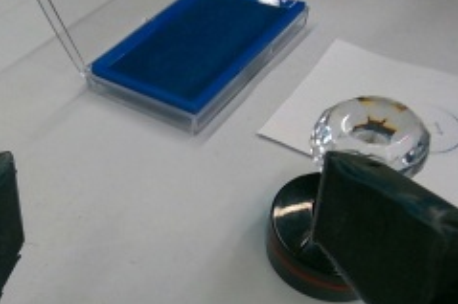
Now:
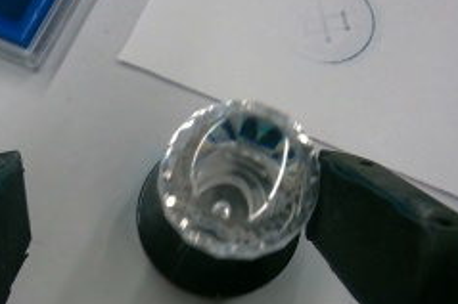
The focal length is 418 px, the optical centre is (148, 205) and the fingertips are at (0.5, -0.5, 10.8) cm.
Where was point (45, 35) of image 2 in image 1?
[207, 111]
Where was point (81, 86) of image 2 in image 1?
[227, 147]
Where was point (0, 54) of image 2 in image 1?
[172, 122]
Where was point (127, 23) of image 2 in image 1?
[265, 115]
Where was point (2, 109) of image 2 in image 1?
[166, 155]
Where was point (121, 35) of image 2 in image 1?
[260, 121]
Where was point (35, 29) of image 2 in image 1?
[203, 105]
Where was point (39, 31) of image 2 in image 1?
[205, 107]
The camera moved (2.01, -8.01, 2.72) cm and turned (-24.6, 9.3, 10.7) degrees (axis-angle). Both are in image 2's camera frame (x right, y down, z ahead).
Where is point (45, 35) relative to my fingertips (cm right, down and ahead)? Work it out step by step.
Same point in image 1: (207, 111)
Lens distortion: small
Without the rotation = (207, 111) rotated by (24.6, -9.3, -10.7) degrees = (102, -116)
Disparity in y = -116 - 35 = -151 px
Pixels from centre = -116 - 205 = -321 px
Depth = (focal length * move down - pixels from centre * move ahead) / disparity = (418 * (-8.01) - (-321) * 2.72) / (-151) = (-3348.18 - (-873.12)) / (-151) = -2475.06 / (-151) = 16.4 cm
Right of the camera = (x - centre x) * depth / focal length = (45 - 148) * 16.4 / 418 = -4.0 cm
Down from the camera = (y - centre y) * depth / focal length = (35 - 205) * 16.4 / 418 = -6.7 cm
Offset = (right, down, depth) - fingertips = (-4.0, -6.7, 16.4) - (0.5, -0.5, 10.8) = (-4.5, -6.2, 5.6) cm
Between the fingers? no
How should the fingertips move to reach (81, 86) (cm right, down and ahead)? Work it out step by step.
Same point in image 1: (227, 147)
Lens distortion: small
Without the rotation = (227, 147) rotated by (24.6, -9.3, -10.7) degrees = (133, -68)
Disparity in y = -68 - 86 = -154 px
Pixels from centre = -68 - 205 = -273 px
Depth = (focal length * move down - pixels from centre * move ahead) / disparity = (418 * (-8.01) - (-273) * 2.72) / (-154) = (-3348.18 - (-742.56)) / (-154) = -2605.62 / (-154) = 16.9 cm
Right of the camera = (x - centre x) * depth / focal length = (81 - 148) * 16.9 / 418 = -2.7 cm
Down from the camera = (y - centre y) * depth / focal length = (86 - 205) * 16.9 / 418 = -4.8 cm
Offset = (right, down, depth) - fingertips = (-2.7, -4.8, 16.9) - (0.5, -0.5, 10.8) = (-3.2, -4.3, 6.1) cm
Between the fingers? no
